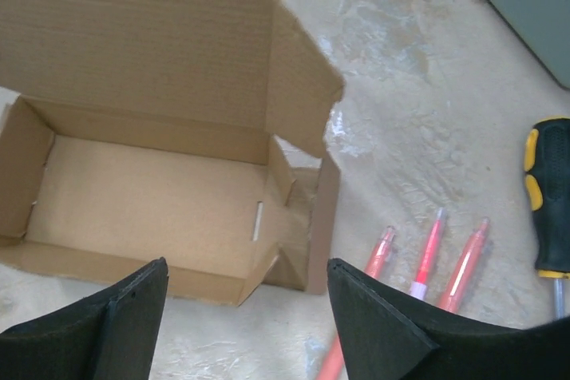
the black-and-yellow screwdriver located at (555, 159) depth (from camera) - 211 millimeters
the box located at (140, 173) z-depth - 289 millimeters
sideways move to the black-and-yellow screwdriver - right by 188 millimeters
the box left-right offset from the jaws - left by 91 millimeters
